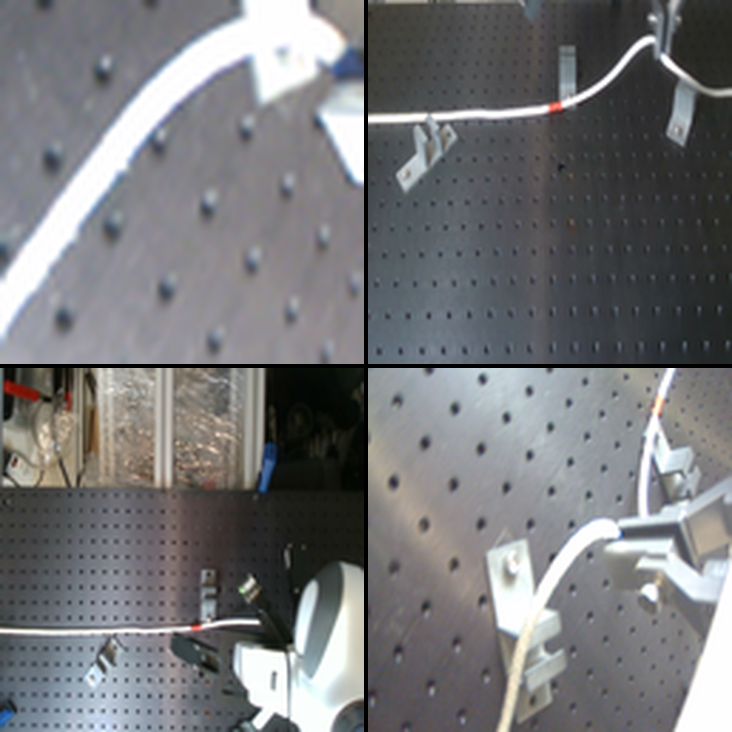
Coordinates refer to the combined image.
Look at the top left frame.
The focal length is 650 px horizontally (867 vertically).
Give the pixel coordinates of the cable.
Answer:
(99, 166)

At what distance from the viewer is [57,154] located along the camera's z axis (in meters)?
0.181

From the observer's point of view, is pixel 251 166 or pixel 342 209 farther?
pixel 342 209

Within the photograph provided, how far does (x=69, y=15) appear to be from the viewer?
0.590ft

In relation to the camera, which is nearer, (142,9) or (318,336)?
(142,9)

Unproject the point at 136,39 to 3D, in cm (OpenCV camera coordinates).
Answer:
(-1.4, -3.2, 19.2)

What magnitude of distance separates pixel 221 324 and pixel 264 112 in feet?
0.185

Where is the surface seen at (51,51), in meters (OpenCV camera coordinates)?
(-0.037, -0.027, 0.178)

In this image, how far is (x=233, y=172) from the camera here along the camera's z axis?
8.46 inches

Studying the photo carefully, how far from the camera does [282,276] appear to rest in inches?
9.03

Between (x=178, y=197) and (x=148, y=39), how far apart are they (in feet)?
0.126

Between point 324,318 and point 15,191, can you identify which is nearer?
point 15,191

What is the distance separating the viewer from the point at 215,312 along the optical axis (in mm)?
214

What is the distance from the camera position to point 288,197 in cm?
23.1

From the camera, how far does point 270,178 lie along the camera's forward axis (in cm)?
22.4

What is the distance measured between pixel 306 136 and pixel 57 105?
3.80 inches

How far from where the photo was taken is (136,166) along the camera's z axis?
19.5 centimetres

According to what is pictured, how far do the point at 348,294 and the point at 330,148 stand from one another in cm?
4.6
